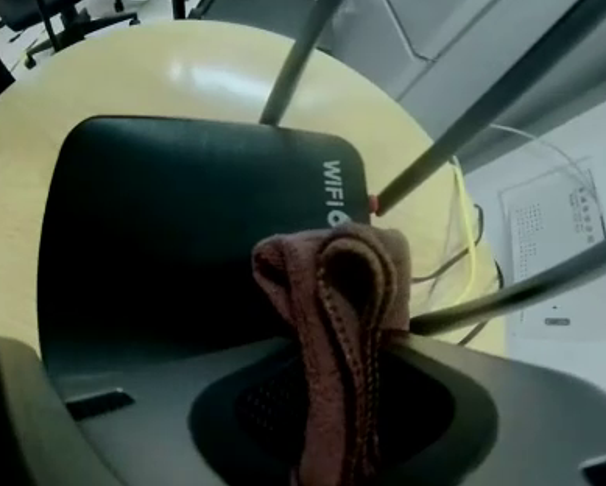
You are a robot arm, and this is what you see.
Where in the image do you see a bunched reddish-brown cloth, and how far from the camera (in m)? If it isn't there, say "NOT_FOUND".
326,296, 0.087 m

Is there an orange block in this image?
no

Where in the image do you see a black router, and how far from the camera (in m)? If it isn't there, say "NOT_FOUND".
170,240, 0.119 m

